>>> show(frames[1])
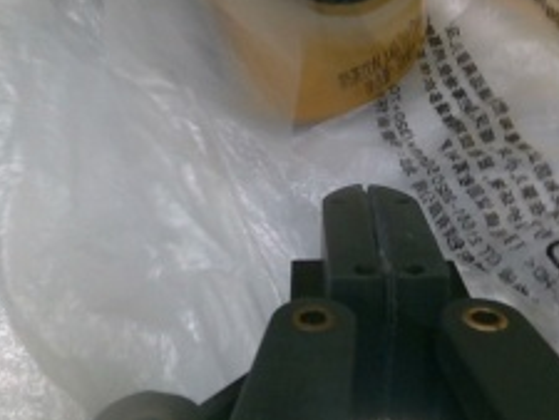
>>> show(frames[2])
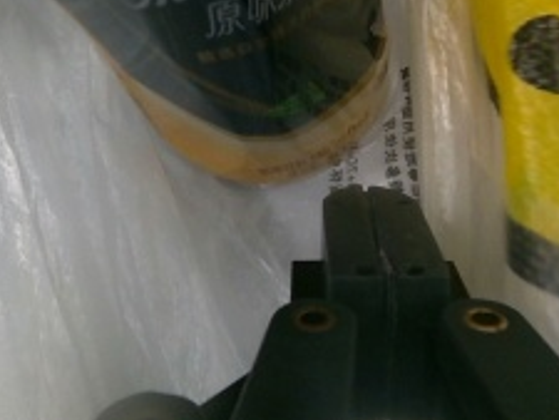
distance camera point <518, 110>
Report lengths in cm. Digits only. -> 9.1
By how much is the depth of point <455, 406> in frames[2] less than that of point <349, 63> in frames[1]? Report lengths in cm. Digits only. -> 5.3
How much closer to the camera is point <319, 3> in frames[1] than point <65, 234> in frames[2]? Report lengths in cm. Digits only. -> 2.4
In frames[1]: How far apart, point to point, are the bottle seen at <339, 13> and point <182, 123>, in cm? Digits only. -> 5.0
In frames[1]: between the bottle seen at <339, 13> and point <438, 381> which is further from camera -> bottle seen at <339, 13>
